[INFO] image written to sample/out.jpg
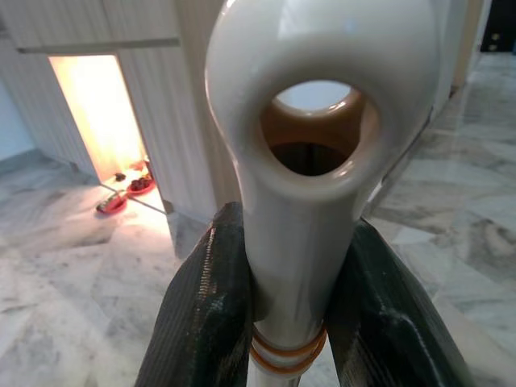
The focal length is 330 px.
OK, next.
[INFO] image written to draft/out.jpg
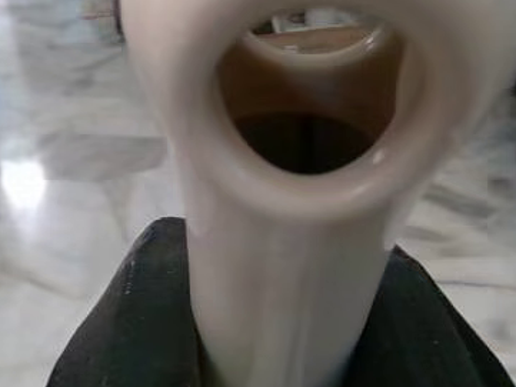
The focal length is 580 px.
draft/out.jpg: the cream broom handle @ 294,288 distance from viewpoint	6.0 cm
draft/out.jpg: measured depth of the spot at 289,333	6.4 cm
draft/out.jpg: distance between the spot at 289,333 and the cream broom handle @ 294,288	0.7 cm
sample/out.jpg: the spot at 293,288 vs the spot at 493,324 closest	the spot at 293,288
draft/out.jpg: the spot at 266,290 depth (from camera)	6.0 cm
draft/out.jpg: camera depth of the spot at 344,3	5.6 cm
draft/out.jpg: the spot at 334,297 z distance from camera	6.1 cm
